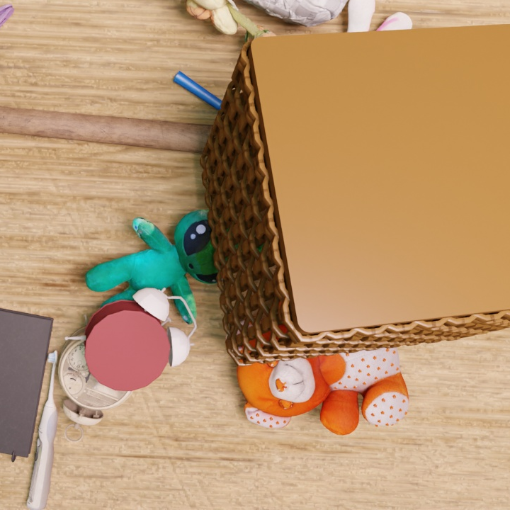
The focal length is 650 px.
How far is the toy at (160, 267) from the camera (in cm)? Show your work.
Endpoints: (85, 273), (217, 272)
Physical span ≈ 13.8 cm
Span in the image = √((217 - 85)² + (273 - 272)²) = 132 px
Depth = focal length · physical span / span in the image = 650 · 13.8 / 132 = 68.0 cm
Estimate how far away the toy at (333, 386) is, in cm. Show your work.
Endpoints: (243, 408), (407, 388)
Physical span ≈ 17.2 cm
Span in the image = √((407 - 243)² + (408 - 388)²) = 165 px
Depth = focal length · physical span / span in the image = 650 · 17.2 / 165 = 67.8 cm
